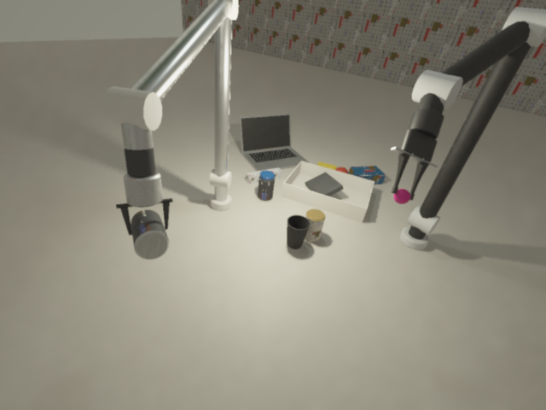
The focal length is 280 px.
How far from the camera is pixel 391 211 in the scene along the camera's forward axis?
131.9 cm

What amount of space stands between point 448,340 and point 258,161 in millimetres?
1133

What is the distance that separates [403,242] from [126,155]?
103.3 cm

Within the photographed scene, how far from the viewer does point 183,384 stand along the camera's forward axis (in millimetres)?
654

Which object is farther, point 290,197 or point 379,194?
point 379,194

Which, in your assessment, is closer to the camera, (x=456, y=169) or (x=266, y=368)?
(x=266, y=368)

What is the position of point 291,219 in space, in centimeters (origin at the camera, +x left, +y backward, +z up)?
(-6.8, -104.6, -5.5)

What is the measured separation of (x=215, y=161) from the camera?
109.3 centimetres

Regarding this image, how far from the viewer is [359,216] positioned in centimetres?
121.3

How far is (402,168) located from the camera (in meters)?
0.71

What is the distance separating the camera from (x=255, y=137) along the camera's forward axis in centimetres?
163.2

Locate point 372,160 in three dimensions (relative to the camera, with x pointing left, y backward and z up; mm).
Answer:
(-617, -1757, 278)

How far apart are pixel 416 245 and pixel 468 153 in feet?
1.27

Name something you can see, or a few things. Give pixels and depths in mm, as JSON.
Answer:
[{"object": "can", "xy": [315, 225], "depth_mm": 1040}, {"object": "jar", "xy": [266, 185], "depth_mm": 1231}, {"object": "box", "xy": [368, 173], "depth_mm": 1474}]

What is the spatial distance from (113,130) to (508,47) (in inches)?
73.48

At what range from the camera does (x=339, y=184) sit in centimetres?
130.0

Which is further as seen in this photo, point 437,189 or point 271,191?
point 271,191

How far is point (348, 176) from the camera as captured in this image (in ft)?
4.64
